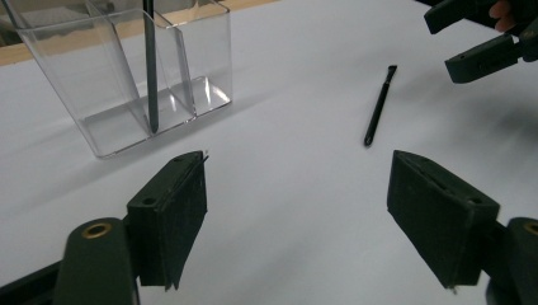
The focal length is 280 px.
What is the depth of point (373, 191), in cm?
20.7
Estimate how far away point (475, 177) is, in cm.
22.1
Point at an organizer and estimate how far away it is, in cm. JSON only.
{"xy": [137, 67], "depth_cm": 18.6}
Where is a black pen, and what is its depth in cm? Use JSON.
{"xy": [368, 139], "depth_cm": 23.9}
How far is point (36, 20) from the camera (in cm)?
17.5
